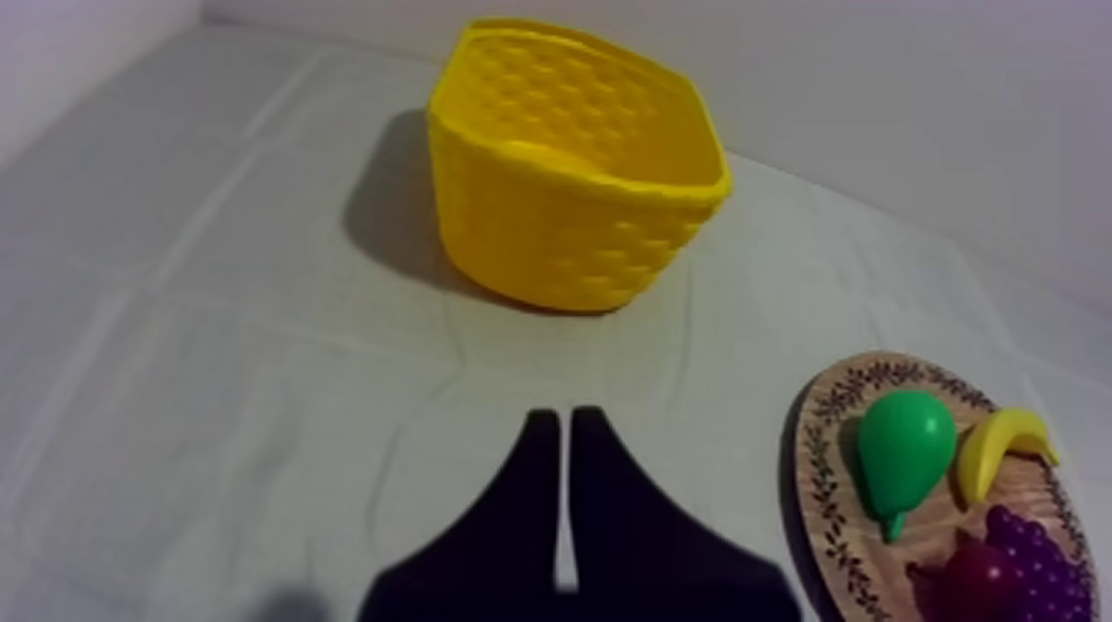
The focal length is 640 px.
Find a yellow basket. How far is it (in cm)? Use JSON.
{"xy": [581, 174], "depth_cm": 32.7}
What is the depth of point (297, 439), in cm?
29.5
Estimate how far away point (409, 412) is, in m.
0.328
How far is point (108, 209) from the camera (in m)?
0.365
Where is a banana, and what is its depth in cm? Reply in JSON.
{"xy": [1013, 429], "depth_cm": 42.4}
